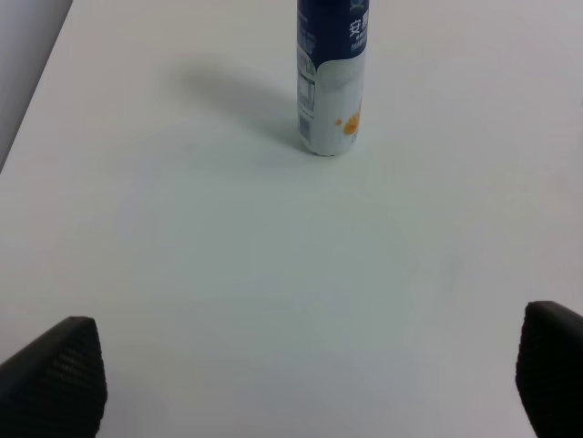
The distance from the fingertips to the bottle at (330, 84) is 0.26m.
